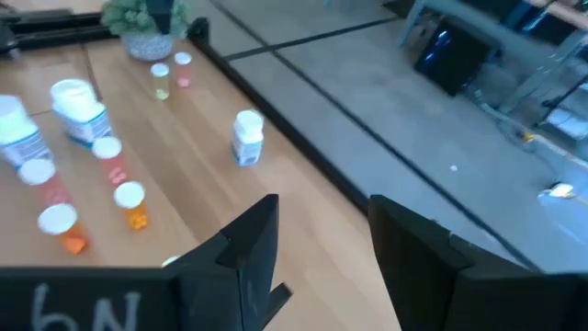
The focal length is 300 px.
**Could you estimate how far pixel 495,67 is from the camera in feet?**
roughly 11.0 ft

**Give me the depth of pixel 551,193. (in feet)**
roughly 6.8 ft

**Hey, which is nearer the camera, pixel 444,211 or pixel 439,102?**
pixel 444,211

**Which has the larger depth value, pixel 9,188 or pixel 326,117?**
pixel 326,117

